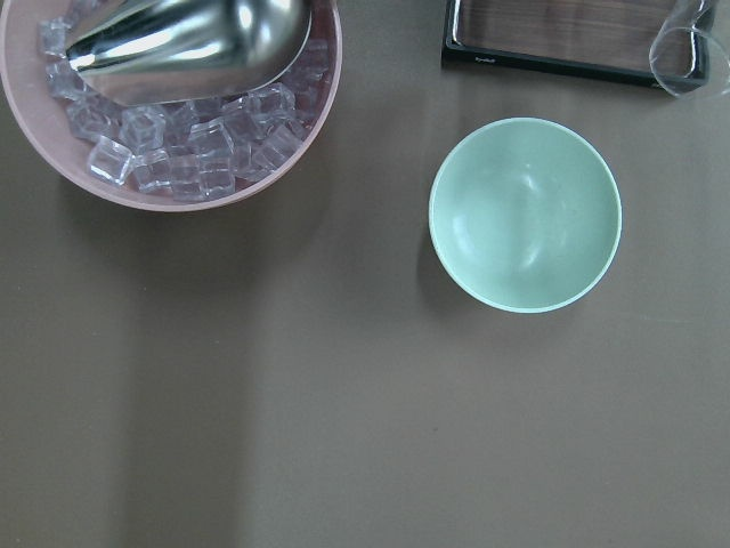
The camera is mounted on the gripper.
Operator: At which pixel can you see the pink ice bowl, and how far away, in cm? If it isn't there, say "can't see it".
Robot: column 170, row 170, 34.8 centimeters
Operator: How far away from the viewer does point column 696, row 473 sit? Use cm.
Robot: 41.5
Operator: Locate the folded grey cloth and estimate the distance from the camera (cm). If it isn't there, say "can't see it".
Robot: can't see it
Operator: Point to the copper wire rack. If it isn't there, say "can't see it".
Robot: can't see it
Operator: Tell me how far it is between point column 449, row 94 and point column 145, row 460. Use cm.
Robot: 36.3
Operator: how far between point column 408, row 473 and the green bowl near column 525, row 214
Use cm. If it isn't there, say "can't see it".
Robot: 21.7
